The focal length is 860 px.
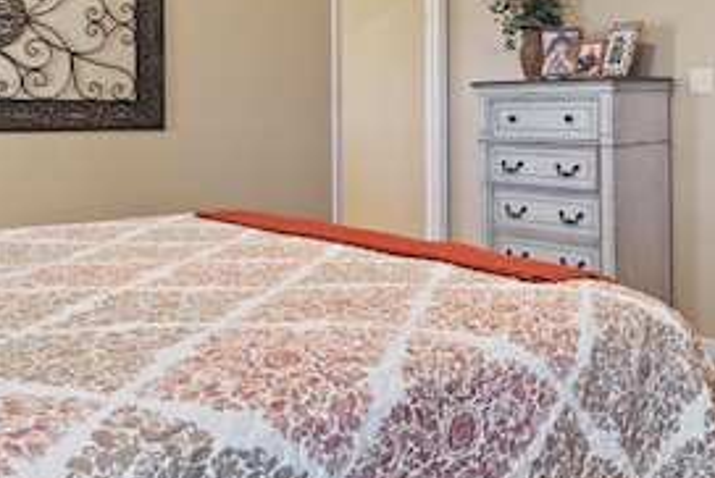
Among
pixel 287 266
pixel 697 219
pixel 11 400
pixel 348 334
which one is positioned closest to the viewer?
pixel 11 400

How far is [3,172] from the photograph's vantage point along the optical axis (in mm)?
3653

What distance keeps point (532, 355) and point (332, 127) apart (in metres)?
3.22

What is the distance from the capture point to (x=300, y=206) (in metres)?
4.45

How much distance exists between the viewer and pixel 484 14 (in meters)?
4.68

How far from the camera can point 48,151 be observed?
147 inches

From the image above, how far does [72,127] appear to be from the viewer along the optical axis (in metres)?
3.75

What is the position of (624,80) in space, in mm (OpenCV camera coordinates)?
(1159, -686, 3573)

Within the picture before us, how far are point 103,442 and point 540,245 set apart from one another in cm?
305

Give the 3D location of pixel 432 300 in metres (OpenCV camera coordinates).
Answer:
(0.14, 0.11, 1.62)

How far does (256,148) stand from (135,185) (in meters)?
0.60

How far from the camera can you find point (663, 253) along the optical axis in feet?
12.6

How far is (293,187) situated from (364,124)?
151cm

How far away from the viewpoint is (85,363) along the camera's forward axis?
131cm

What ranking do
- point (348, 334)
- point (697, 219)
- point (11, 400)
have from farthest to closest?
point (697, 219) → point (348, 334) → point (11, 400)

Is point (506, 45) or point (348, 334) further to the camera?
point (506, 45)

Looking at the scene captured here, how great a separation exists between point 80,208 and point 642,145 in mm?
2418

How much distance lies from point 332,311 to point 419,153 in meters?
3.71

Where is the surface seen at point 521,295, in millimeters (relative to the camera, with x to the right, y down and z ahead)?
(313, 104, 1627)

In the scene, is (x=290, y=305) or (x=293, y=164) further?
(x=293, y=164)

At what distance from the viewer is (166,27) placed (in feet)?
12.9

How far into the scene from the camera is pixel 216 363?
1.29 meters

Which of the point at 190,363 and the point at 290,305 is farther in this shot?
the point at 290,305
